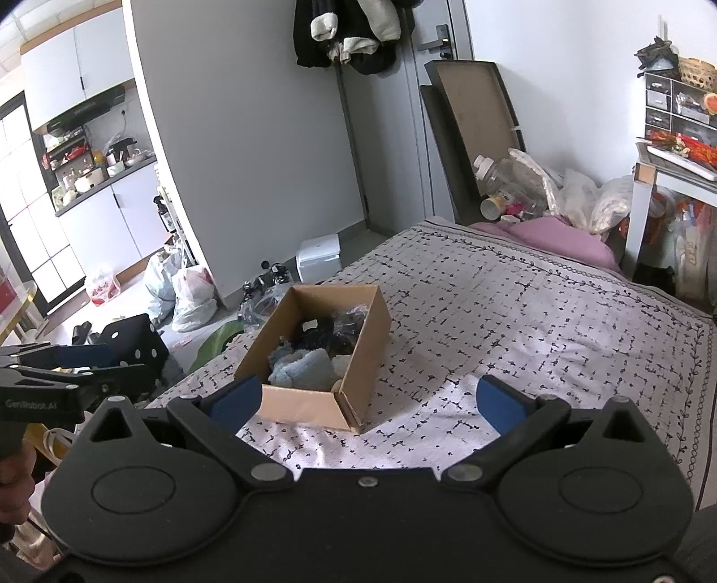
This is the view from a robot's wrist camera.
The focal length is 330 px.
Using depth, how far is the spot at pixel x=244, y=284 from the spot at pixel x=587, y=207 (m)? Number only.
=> 1.45
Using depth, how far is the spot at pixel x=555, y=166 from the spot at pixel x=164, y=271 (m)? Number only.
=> 1.74
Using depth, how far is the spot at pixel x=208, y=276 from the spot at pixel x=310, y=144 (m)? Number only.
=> 0.81
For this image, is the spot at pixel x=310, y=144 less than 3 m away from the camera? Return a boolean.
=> True
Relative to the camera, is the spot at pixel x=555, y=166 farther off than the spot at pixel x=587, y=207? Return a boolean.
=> True
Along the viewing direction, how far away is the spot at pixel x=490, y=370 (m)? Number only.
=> 0.44
